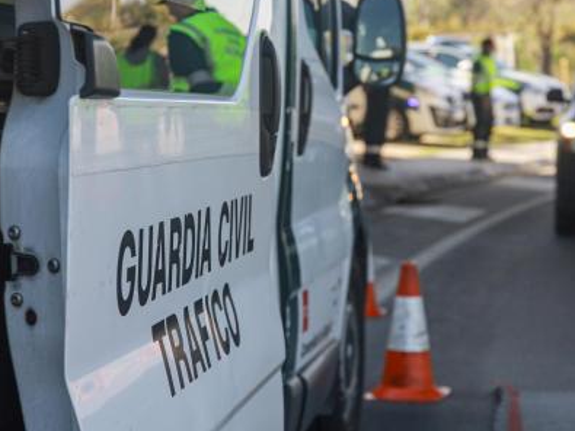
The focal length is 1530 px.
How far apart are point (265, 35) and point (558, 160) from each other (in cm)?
920

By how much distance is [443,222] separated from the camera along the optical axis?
14.7 meters

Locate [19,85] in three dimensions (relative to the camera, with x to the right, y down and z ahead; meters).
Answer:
(-0.43, -0.21, 2.45)

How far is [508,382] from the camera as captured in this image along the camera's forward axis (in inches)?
283

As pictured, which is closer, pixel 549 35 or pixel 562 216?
pixel 562 216

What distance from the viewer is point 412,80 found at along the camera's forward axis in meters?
25.1

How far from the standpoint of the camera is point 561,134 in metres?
12.7

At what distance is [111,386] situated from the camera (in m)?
2.62

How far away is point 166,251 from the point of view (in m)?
2.94

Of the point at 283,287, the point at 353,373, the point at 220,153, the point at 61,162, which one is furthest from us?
the point at 353,373

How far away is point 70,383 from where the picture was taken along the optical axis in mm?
2445

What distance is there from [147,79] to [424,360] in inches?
158

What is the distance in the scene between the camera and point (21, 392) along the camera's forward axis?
2458 millimetres

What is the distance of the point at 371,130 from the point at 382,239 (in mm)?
5965

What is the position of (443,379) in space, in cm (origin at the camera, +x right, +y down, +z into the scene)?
(75, 78, 730)

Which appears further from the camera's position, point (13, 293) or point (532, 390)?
point (532, 390)

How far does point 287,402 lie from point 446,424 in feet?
7.16

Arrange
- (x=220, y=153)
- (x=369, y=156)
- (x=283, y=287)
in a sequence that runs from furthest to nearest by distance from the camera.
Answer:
(x=369, y=156)
(x=283, y=287)
(x=220, y=153)

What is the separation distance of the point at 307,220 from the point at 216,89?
1371 mm

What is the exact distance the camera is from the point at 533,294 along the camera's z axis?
9.92 m

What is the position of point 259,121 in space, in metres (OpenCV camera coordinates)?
(-0.07, -0.23, 3.71)

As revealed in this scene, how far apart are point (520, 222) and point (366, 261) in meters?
8.73
